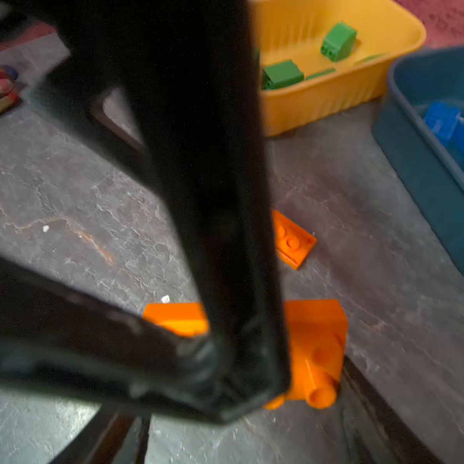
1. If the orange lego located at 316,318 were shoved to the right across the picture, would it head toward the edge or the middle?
the edge
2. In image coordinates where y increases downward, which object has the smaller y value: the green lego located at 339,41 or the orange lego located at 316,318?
the green lego
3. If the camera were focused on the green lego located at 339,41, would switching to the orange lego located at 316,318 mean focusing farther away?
no
